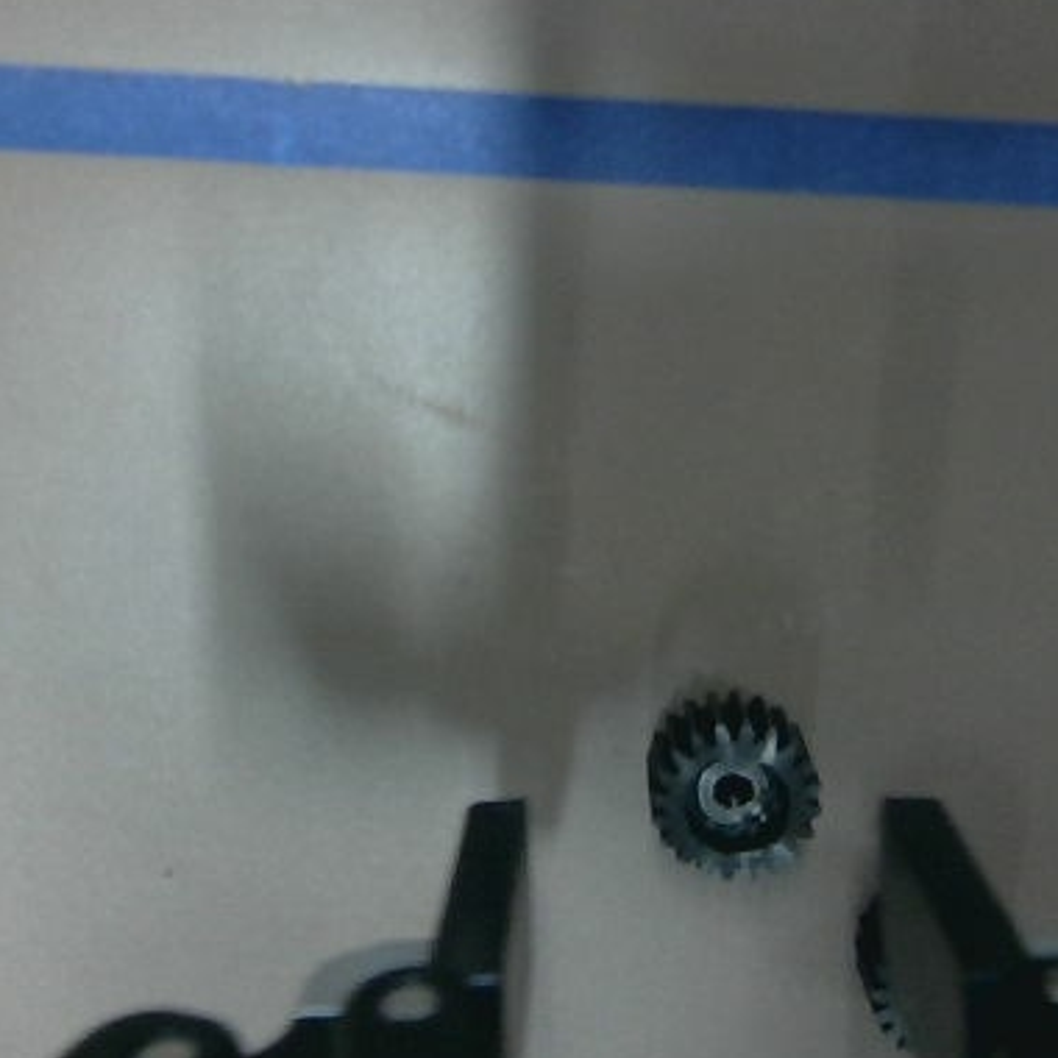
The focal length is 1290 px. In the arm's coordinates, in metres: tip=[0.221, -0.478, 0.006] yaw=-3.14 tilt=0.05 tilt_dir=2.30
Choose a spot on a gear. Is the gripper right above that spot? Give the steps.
Gear: pixel (733, 783)
Going straight down, the gripper lands at: (697, 845)
Gap right in the picture ~ 0.005 m
Gap up in the picture ~ 0.008 m
Picture right, in the arm's axes = (cos(yaw), sin(yaw)) = (cos(-3.14), sin(-3.14)) = (-1.000, -0.002)
Picture up, in the arm's axes = (-sin(yaw), cos(yaw)) = (0.002, -1.000)
Move = gap right * picture right + gap up * picture up = 0.005 * (-1.000, -0.002) + 0.008 * (0.002, -1.000) = (-0.005, -0.008) m
Goal = tip + move = (0.221, -0.478) + (-0.005, -0.008) = (0.216, -0.486) m
Length of the move = sqrt((-0.005)**2 + (-0.008)**2) = 0.009 m
Lined up (within 0.02 m)? 0.009 < 0.02, so yes
